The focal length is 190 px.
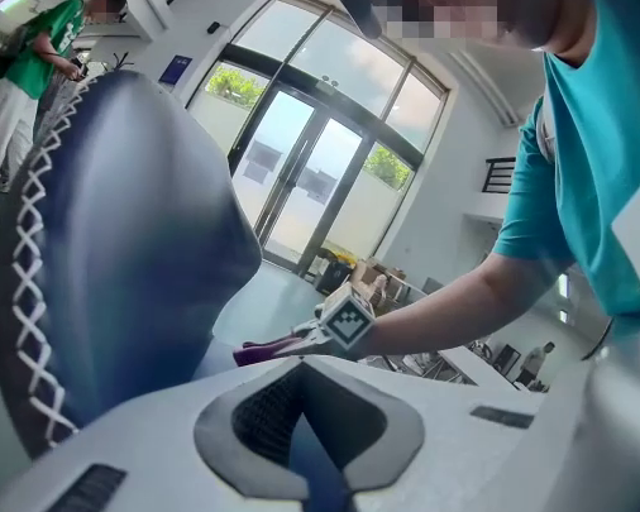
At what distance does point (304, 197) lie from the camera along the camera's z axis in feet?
8.673

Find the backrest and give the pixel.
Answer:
(119, 258)

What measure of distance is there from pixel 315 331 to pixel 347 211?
267.4 centimetres

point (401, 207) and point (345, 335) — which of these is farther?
point (401, 207)

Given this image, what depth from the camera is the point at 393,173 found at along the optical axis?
9.487 ft

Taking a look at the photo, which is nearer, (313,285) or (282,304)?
(282,304)

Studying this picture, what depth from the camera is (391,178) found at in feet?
9.514

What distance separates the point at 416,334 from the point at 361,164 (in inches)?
112.60

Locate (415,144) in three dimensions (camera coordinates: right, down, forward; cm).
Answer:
(163.1, -186.0, 285.7)

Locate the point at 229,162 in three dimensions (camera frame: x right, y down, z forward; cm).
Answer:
(-118.3, -127.6, 225.3)

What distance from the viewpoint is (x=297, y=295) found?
2207 mm

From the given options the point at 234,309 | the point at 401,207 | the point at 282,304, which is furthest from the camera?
the point at 401,207

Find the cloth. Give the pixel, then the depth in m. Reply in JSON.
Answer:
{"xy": [264, 350], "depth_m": 0.325}

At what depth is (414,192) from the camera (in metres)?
2.783

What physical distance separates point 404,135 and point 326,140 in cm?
134.5

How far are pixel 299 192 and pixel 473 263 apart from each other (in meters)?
3.657

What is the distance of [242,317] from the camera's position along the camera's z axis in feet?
4.357

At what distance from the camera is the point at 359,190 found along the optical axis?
110.90 inches

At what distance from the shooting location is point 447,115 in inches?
103.29
